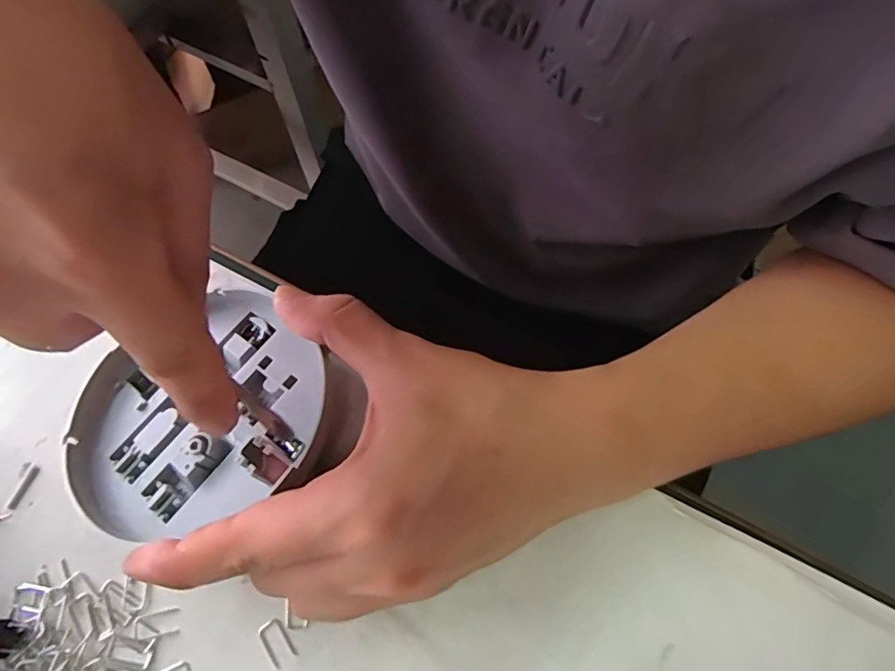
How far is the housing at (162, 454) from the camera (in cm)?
21.0
